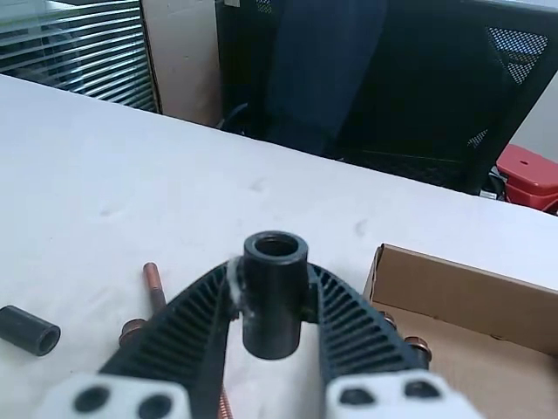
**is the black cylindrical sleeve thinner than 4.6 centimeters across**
yes

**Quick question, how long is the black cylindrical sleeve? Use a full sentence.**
A ruler laid along the black cylindrical sleeve would read about 4 centimeters.

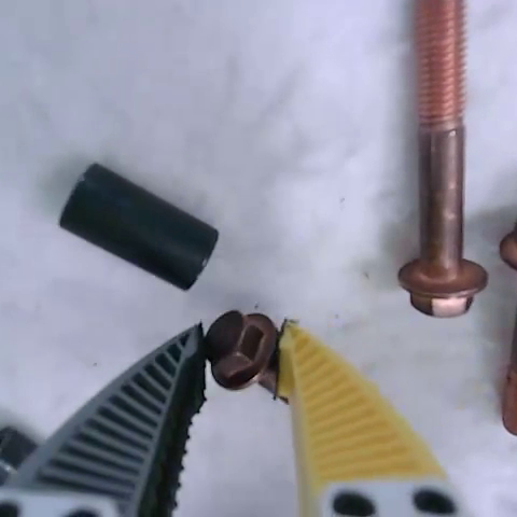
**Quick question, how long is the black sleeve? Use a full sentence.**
A ruler laid along the black sleeve would read about 4 centimeters.

